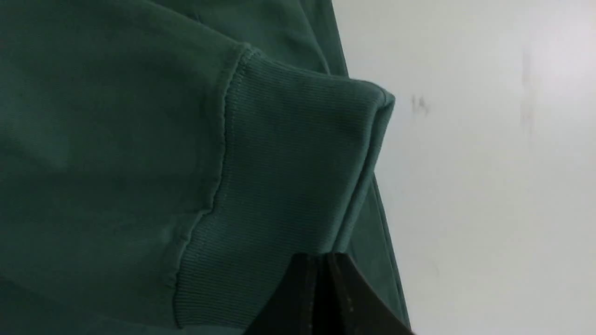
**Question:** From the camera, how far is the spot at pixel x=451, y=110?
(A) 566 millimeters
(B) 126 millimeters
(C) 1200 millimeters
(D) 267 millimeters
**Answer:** (D)

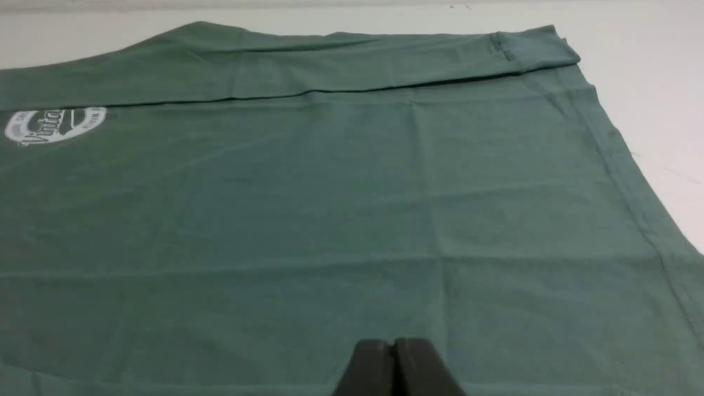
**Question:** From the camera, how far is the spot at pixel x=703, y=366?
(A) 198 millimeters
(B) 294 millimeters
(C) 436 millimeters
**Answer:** (B)

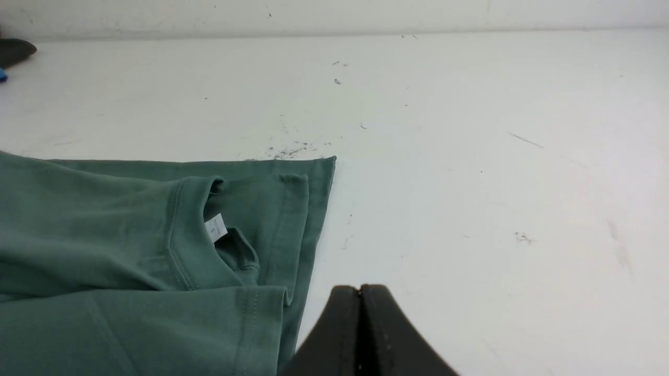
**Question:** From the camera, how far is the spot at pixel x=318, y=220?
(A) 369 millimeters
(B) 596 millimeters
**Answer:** (A)

